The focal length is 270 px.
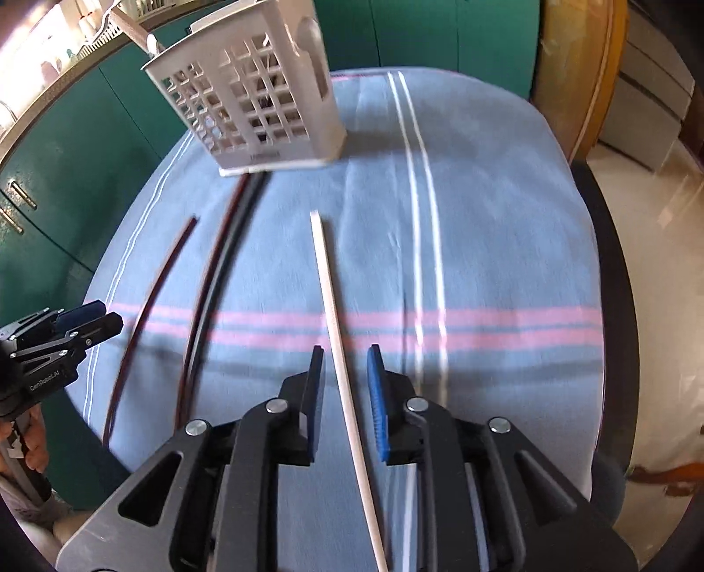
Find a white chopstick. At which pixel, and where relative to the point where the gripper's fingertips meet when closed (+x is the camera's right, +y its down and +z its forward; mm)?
[341, 352], offset (-5, 1, 21)

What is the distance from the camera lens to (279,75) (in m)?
0.14

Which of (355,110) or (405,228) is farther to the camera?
(355,110)

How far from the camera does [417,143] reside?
21.5 cm

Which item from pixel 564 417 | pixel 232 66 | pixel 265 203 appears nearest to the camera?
pixel 564 417

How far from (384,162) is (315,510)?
0.838 feet

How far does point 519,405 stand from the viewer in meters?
0.12

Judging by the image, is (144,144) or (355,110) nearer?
(355,110)

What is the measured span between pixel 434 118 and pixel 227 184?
0.726 feet

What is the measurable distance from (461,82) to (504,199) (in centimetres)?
20.1

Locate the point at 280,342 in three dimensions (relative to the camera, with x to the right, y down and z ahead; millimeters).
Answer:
(-42, 35, 160)

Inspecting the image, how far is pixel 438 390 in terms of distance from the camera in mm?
132

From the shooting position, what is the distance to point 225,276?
190mm

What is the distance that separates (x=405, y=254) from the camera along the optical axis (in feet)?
0.56

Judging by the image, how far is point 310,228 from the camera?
19.5 cm

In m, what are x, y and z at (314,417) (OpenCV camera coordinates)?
(-0.011, 0.041, 0.077)

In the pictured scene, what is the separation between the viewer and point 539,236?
15.8 cm

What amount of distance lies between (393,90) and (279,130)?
16.1cm
